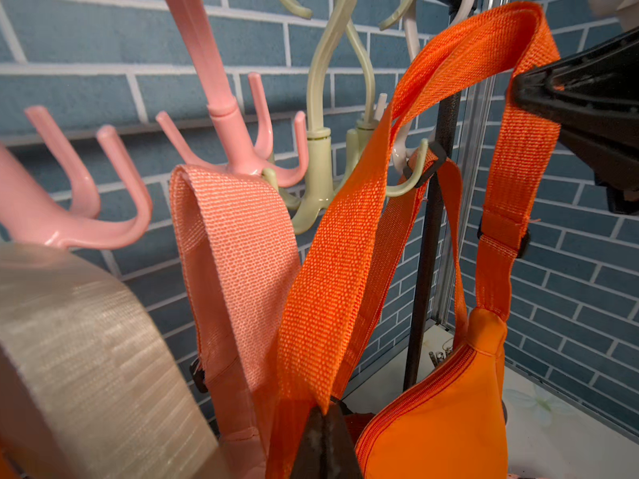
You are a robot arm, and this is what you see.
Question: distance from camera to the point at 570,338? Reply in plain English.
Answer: The camera sees the point at 570,338 at a depth of 51.6 cm.

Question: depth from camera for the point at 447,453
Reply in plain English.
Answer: Seen from the camera, the point at 447,453 lies at a depth of 21.0 cm.

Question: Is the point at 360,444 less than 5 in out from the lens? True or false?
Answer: false

